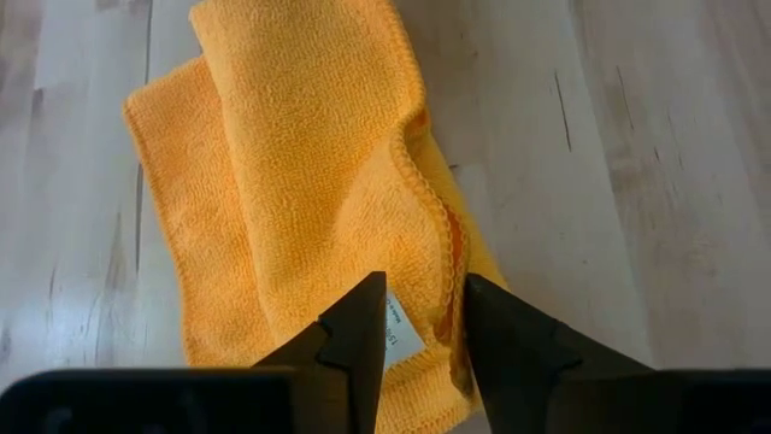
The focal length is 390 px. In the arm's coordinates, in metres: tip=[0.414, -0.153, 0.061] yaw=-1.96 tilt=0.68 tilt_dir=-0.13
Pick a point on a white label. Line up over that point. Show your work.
White label: pixel (407, 340)
Where the gripper would land: (426, 289)
Gap right in the image ≈ -0.007 m
Gap up in the image ≈ -0.014 m
Image right, in the arm's axes = (cos(yaw), sin(yaw)) = (cos(-1.96), sin(-1.96)) = (-0.379, -0.925)
Image up, in the arm's axes = (-sin(yaw), cos(yaw)) = (0.925, -0.379)
Move = gap right × image right + gap up × image up = -0.007 × (-0.379, -0.925) + (-0.014) × (0.925, -0.379) = (-0.010, 0.012) m
New position = tip + move = (0.414, -0.153) + (-0.010, 0.012) = (0.404, -0.141) m
Length of the move = √((-0.010)² + 0.012²) = 0.016 m
Lined up already (within 0.02 m)? 0.016 < 0.02, so yes
